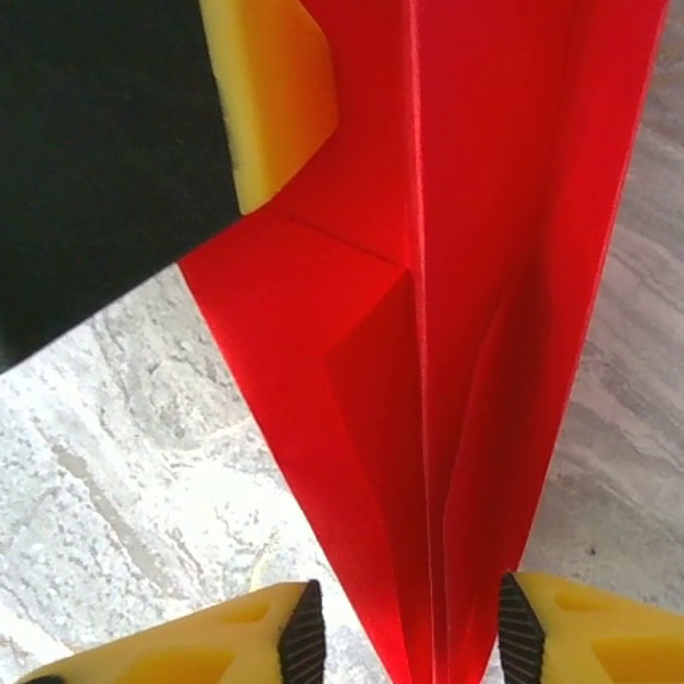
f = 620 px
[request] Where does the red paper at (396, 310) sit laterally compared with the fingertips?
[reply] Best guess: 0.2 centimeters left.
[request] Along the approach axis only, how far from the fingertips to the red paper?
[reply] About 2.6 centimeters, forward only.
[request] tell me up or down in the wrist image to point at the red paper
[reply] Shift up, then it points at the red paper.
